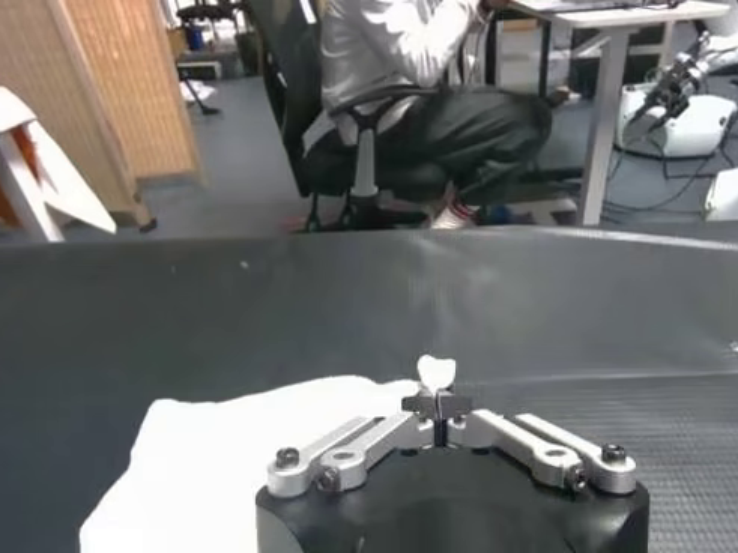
How far away from the viewer does the spot at <397, 221> sit? Answer: around 1.47 metres
How far away from the viewer does the spot at <322, 135> sit? Answer: around 1.46 metres
How far away from the viewer does the spot at <420, 110> sit? Answer: around 1.31 metres
